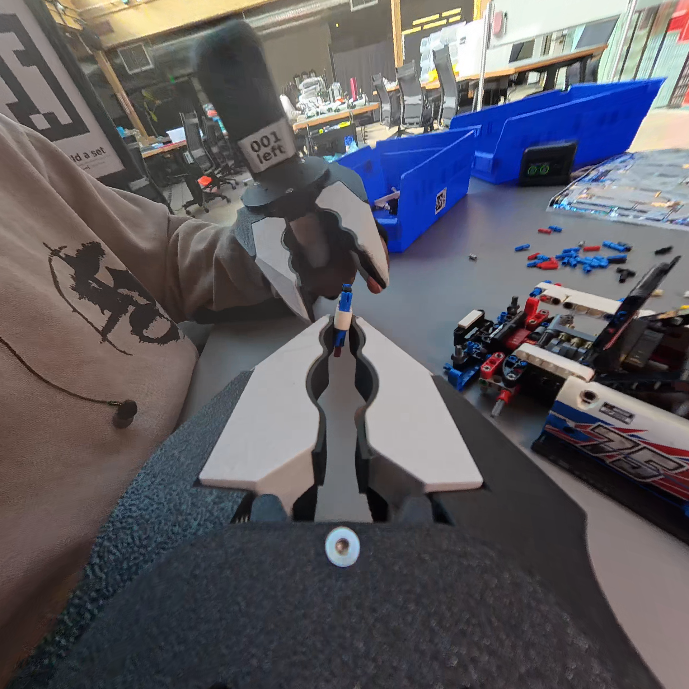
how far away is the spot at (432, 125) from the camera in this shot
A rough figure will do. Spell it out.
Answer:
three hundred ninety-eight centimetres
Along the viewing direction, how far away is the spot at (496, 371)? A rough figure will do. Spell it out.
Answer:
twenty-one centimetres
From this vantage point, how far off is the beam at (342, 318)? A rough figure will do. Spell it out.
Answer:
thirteen centimetres
